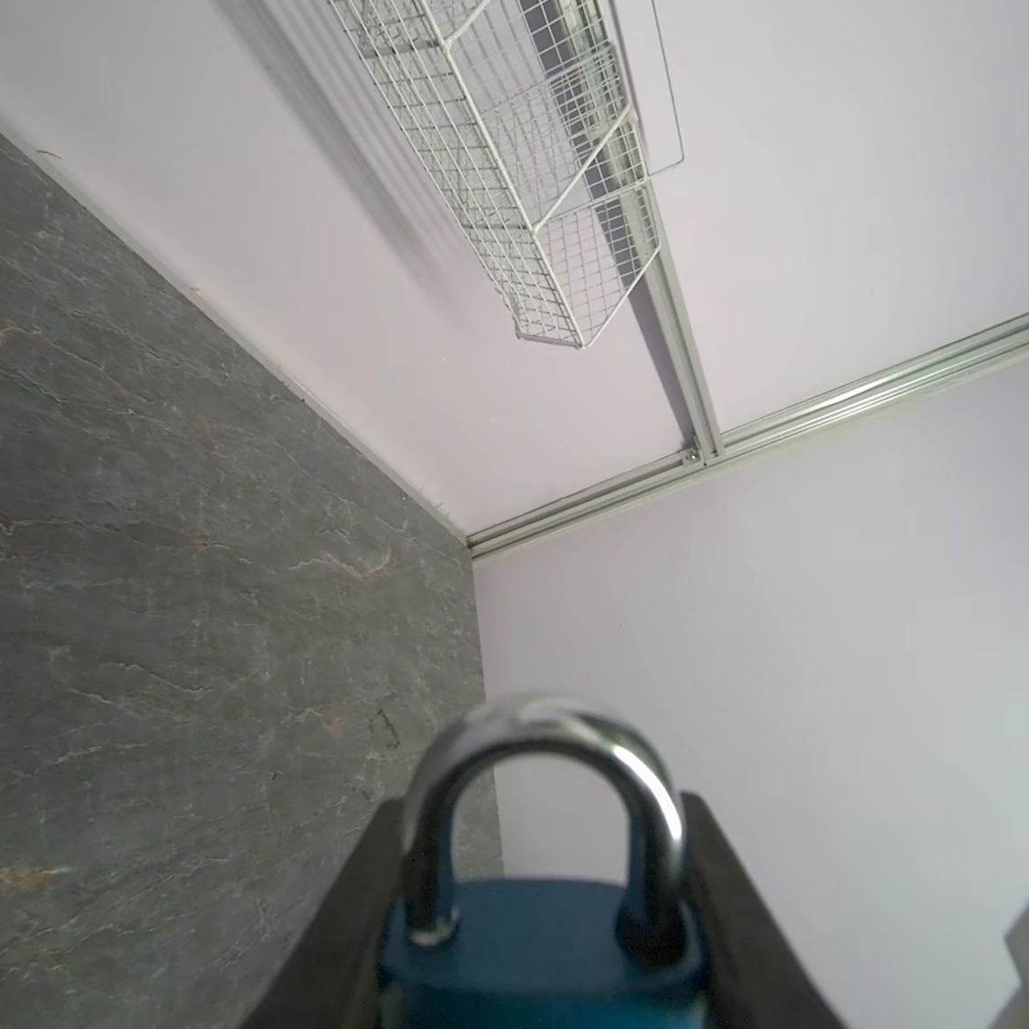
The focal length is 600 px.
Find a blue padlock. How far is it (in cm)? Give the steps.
Location: (502, 956)
Opposite edges: (403, 865), (684, 865)
Size in the image = 684 - 403 = 281 px
Actual size ≈ 3.3 cm
Depth = focal length * actual size / size in the image = 600 * 3.3 / 281 = 7.0 cm
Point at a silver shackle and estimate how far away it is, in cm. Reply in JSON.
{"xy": [526, 722], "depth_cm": 6.6}
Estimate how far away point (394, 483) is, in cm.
75.4
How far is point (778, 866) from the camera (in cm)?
65.4
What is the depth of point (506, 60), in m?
0.440
